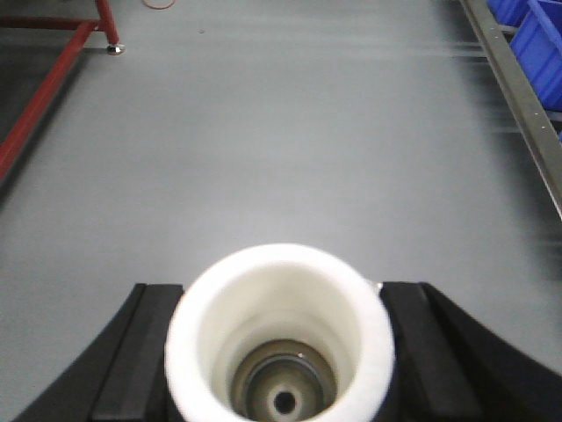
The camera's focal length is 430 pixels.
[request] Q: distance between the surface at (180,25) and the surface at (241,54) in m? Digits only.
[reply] 0.41
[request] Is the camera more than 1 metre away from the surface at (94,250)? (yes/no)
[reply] Yes.
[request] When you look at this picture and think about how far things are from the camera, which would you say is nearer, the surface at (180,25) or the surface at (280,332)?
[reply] surface at (280,332)
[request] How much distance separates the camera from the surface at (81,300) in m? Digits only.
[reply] 1.26
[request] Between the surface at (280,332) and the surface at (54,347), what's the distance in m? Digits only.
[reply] 1.31
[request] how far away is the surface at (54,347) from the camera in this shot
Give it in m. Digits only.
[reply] 1.20
